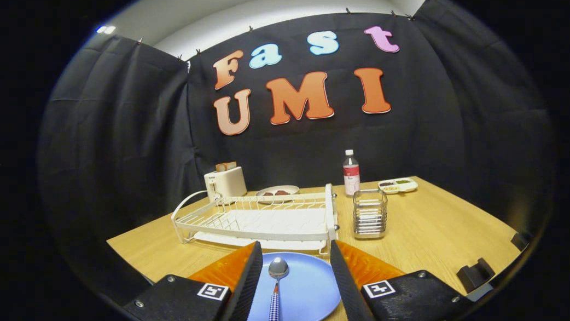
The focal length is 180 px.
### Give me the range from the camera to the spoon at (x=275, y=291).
roughly 0.190 metres

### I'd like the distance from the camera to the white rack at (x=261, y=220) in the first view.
roughly 0.500 metres

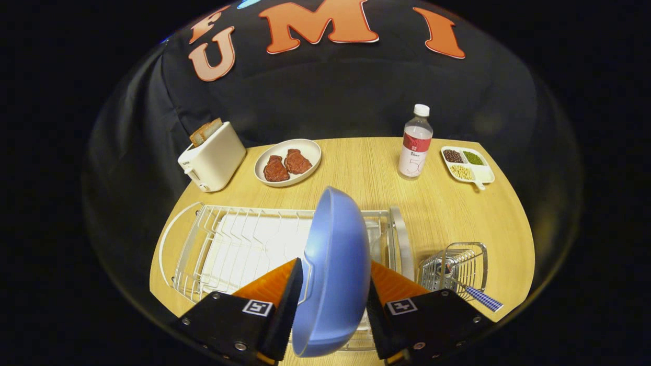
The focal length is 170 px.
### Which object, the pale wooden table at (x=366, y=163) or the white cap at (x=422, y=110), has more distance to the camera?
the pale wooden table

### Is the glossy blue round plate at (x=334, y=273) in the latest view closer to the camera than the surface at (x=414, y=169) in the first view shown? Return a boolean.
true

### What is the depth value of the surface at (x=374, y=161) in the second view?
roughly 0.429 metres

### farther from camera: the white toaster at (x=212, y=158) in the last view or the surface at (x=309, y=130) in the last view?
the surface at (x=309, y=130) in the last view

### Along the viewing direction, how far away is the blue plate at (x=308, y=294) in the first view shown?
roughly 0.179 metres

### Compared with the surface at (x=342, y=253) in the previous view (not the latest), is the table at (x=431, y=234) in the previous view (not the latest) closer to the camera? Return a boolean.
false

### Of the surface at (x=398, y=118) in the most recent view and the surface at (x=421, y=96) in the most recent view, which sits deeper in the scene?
the surface at (x=398, y=118) in the most recent view

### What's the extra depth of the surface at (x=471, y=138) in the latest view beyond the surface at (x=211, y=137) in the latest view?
roughly 0.087 metres

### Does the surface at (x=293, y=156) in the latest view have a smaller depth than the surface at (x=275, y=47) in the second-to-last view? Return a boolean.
true

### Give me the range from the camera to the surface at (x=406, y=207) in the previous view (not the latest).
roughly 0.412 metres

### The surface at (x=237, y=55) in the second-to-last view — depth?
roughly 0.993 metres

